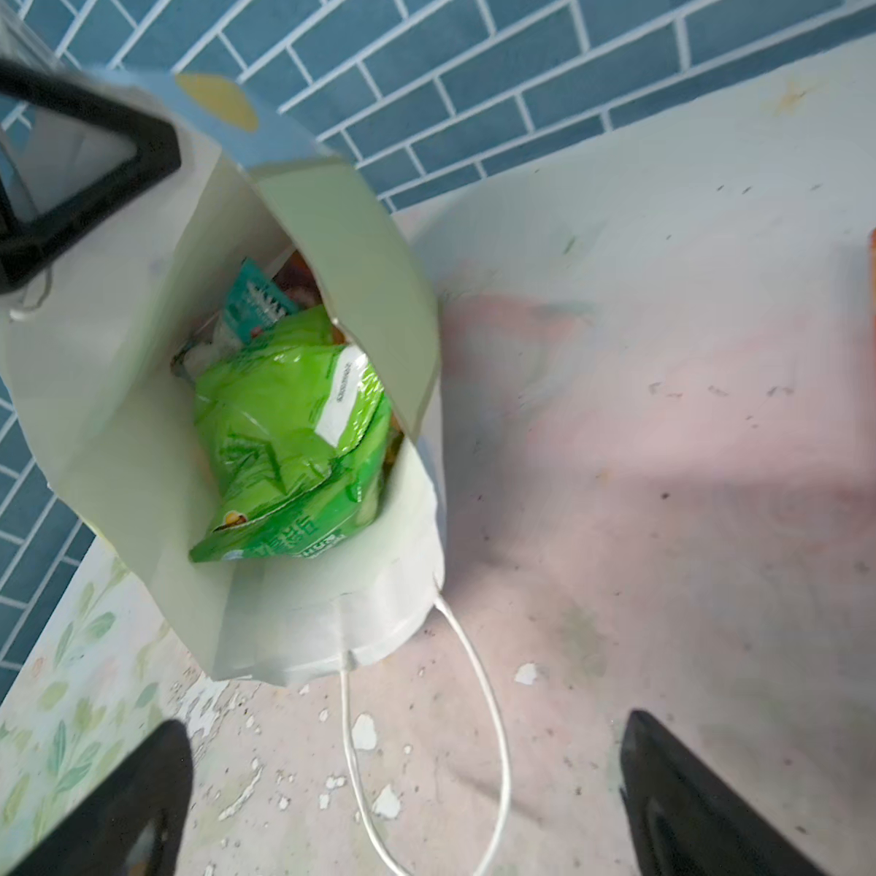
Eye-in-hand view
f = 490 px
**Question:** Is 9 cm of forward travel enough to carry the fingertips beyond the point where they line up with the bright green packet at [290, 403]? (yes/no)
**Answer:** no

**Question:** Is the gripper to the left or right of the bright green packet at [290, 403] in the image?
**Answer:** right

